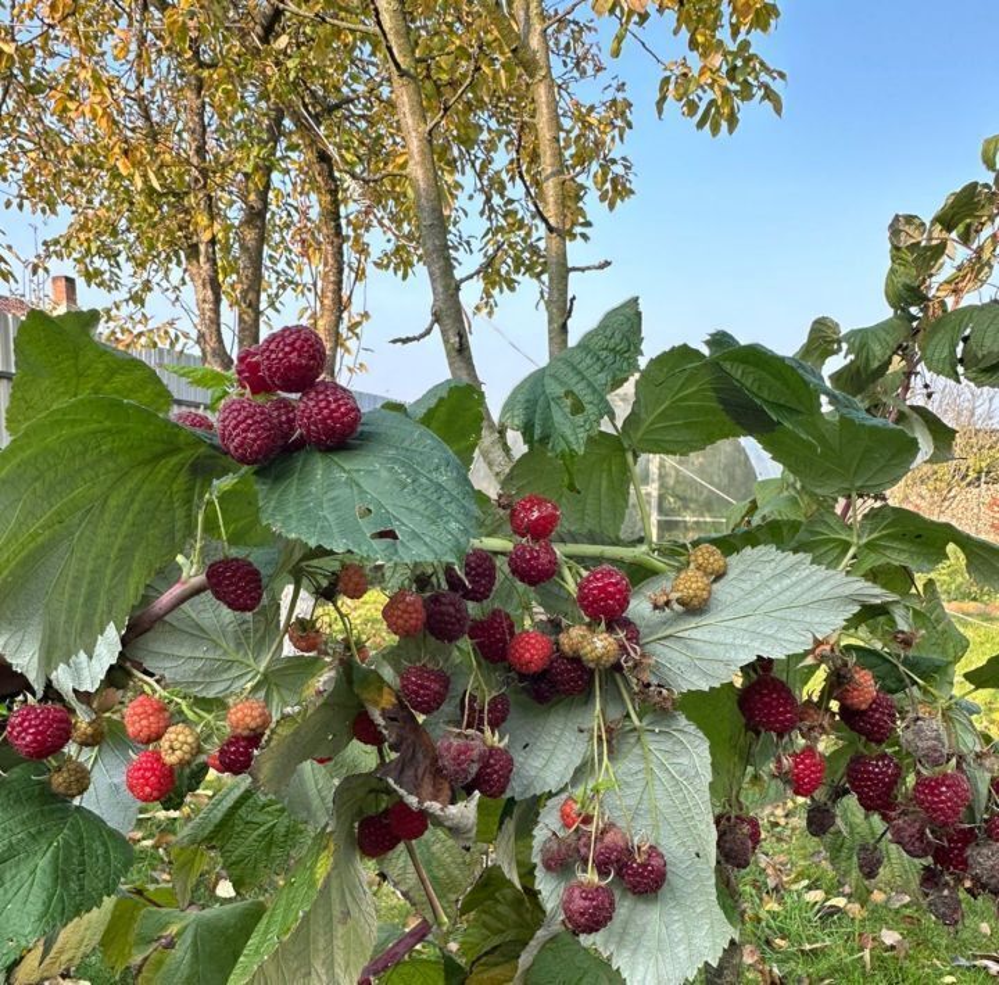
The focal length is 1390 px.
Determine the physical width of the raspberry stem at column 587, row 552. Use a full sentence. The width across the raspberry stem at column 587, row 552 works out to 0.5 cm.
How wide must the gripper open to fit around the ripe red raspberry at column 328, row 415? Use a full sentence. The physical width of the ripe red raspberry at column 328, row 415 comes out to 2.0 cm.
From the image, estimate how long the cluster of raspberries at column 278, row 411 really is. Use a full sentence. Lengthwise, the cluster of raspberries at column 278, row 411 comes in at around 5.1 cm.
